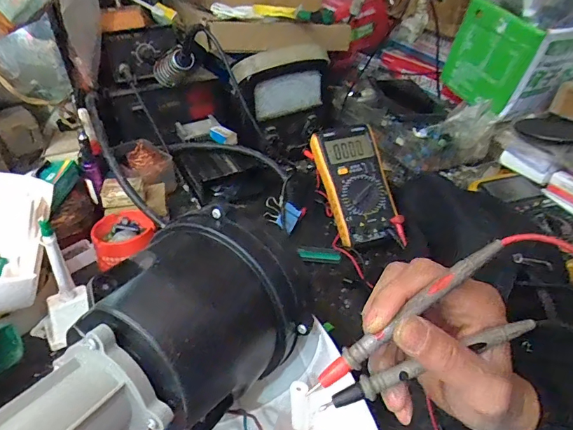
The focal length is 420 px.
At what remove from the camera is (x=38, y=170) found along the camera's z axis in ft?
1.917

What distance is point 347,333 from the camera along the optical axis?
43.9 centimetres

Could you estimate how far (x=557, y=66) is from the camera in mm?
571

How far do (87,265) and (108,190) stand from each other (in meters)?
0.107

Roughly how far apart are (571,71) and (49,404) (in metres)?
0.705

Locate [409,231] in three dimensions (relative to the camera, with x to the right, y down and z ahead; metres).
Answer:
(0.159, 0.021, 0.544)

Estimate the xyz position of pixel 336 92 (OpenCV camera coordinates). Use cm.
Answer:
(9.4, -23.0, 78.8)

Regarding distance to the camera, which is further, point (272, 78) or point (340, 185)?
point (272, 78)

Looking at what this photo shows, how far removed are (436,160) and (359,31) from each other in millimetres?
351

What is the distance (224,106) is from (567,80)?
0.543m

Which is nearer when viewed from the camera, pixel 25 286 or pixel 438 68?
pixel 25 286

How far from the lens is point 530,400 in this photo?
29.1 centimetres

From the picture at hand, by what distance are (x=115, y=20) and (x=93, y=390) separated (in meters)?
0.626

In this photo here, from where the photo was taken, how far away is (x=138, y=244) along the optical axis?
1.724ft

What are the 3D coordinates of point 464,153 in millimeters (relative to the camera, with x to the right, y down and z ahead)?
(264, -91, 624)

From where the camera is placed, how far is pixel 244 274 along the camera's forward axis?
0.286 metres

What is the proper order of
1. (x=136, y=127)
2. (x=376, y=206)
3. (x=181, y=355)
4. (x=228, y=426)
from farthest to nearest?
(x=136, y=127) → (x=376, y=206) → (x=228, y=426) → (x=181, y=355)

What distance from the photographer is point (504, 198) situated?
0.564 meters

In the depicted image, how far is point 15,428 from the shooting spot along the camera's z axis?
8.29 inches

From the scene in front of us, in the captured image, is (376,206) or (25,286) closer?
(25,286)

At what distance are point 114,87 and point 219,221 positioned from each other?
52.4 centimetres

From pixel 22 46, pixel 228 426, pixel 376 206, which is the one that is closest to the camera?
pixel 228 426

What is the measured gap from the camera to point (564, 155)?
563 millimetres
